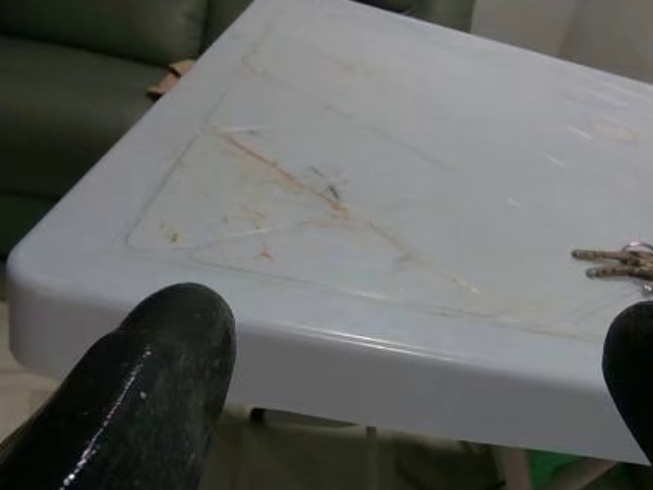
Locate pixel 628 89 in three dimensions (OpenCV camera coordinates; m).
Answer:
(0.414, -0.214, 0.812)

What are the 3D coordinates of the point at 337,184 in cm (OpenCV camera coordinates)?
(0.6, -3.4, 34.6)

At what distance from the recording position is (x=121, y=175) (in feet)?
0.994

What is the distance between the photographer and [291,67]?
0.538m

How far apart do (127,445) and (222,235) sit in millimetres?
213

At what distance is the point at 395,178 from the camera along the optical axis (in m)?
0.370

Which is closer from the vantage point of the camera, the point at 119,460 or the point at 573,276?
the point at 119,460

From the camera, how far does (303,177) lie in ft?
1.131

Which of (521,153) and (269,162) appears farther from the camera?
(521,153)

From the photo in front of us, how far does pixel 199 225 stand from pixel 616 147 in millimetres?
431

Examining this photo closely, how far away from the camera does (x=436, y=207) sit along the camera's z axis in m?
0.347

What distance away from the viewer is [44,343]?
0.225 m

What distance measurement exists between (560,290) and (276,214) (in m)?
0.144

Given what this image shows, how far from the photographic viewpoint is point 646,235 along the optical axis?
0.369m

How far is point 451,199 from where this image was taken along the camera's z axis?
0.360 metres

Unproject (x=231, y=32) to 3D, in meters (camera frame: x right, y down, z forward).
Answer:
(-0.089, -0.201, 0.593)

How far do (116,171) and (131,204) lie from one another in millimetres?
34

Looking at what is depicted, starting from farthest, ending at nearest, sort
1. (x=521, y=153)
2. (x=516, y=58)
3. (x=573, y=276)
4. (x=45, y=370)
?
(x=516, y=58) → (x=521, y=153) → (x=573, y=276) → (x=45, y=370)

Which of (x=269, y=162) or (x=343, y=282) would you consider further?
(x=269, y=162)

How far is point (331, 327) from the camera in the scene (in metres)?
0.234

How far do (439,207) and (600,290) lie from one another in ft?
0.327

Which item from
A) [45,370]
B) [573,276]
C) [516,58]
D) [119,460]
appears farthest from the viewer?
[516,58]

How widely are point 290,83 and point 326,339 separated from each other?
0.312m
